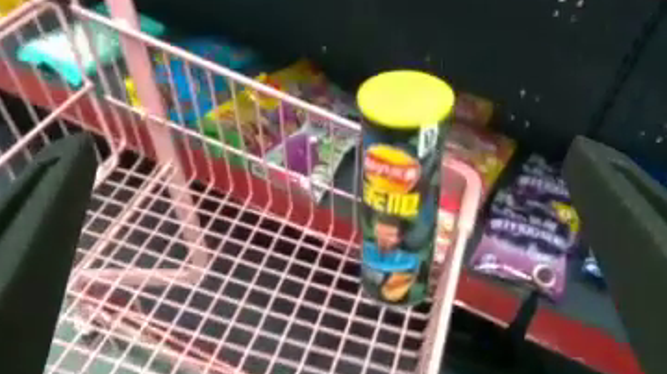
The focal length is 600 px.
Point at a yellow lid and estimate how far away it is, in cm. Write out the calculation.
Location: (406, 99)
Endpoints: (356, 99), (453, 99)
Size in the image = 453 - 356 = 97 px
Physical size: about 7.0 cm
Depth = focal length * physical size / size in the image = 600 * 7.0 / 97 = 43.3 cm
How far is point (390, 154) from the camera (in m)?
0.440
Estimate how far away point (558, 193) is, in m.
0.796
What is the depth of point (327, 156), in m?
0.800
